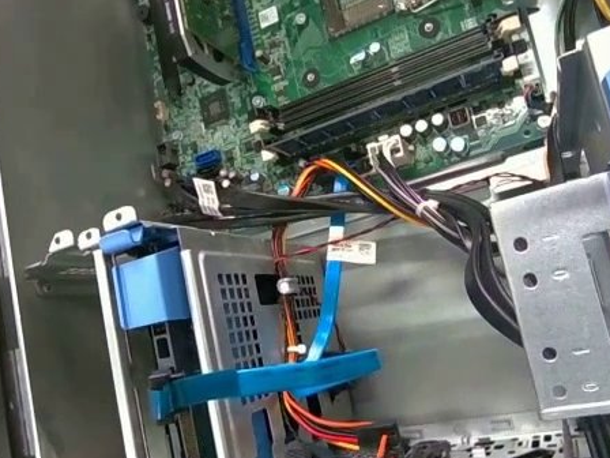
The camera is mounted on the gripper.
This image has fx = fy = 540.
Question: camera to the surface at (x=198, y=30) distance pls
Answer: Approx. 31.1cm.

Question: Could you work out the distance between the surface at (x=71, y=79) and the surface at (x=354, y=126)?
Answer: Approx. 16.5cm.

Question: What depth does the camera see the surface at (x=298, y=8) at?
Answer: Approx. 35.2cm.

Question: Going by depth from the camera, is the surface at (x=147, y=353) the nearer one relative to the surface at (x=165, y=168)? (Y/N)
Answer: Y.

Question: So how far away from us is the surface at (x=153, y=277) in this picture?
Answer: Approx. 20.7cm.

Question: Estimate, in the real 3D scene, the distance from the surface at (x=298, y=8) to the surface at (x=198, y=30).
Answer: Approx. 7.5cm.

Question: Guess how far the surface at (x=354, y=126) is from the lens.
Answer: Approx. 30.9cm.

